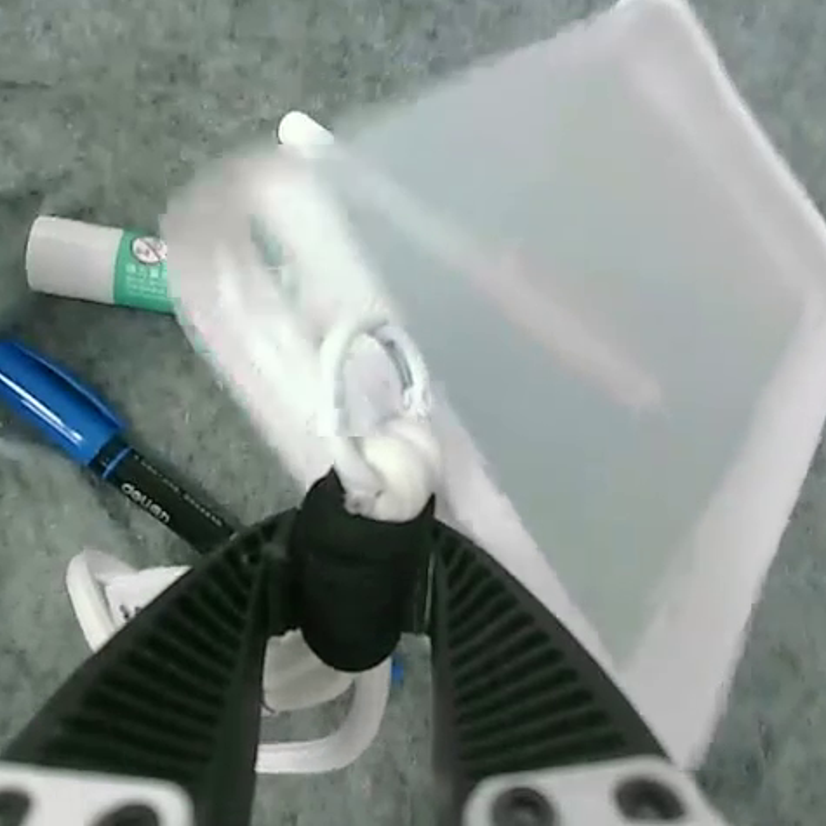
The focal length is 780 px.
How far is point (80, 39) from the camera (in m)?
0.235
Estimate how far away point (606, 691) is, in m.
0.089
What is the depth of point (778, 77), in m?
0.316
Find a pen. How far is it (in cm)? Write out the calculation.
Pixel: (44, 392)
Opposite edges: (84, 465), (120, 421)
Span in the image = √((120 - 84)² + (465 - 421)²) = 57 px
Physical span ≈ 1.5 cm
Distance = focal length × physical span / span in the image = 780 × 1.5 / 57 = 20.5 cm
